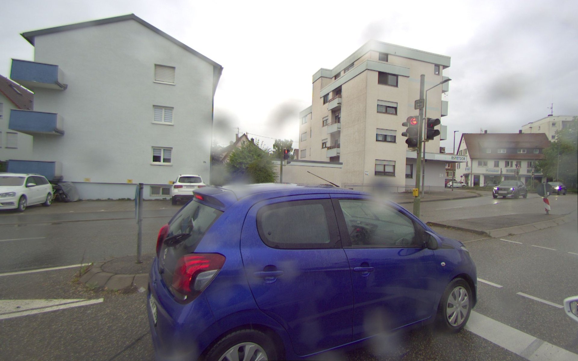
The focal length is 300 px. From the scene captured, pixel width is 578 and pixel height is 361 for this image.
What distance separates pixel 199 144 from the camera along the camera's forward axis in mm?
20512

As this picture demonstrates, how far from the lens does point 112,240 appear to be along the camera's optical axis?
61.5ft

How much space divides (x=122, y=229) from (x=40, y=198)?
6.10 metres

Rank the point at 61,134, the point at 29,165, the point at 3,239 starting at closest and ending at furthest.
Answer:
the point at 3,239 < the point at 29,165 < the point at 61,134

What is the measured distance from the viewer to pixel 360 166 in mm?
29591

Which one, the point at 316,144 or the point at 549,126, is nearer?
the point at 316,144

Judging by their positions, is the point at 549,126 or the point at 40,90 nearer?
the point at 40,90

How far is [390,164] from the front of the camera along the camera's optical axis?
3059cm

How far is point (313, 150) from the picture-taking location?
40.8m

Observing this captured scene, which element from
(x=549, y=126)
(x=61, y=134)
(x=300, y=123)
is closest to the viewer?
(x=61, y=134)

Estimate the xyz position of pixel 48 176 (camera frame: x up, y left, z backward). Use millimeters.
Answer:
(357, 13656, -16678)

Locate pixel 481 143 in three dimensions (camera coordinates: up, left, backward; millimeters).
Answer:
(8776, -44033, -68494)

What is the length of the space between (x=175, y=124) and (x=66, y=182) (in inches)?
278

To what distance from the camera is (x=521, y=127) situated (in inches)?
3054

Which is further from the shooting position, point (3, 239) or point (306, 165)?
point (306, 165)

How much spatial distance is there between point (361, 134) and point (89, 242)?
23881 mm

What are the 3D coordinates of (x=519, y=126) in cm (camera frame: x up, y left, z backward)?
(1433, -6062, -7863)

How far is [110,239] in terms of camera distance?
1871cm

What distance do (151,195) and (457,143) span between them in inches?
3012

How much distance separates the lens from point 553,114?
222 ft

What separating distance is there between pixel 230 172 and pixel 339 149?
18074mm

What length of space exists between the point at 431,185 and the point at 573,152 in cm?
4174

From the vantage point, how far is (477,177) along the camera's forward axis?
222 feet
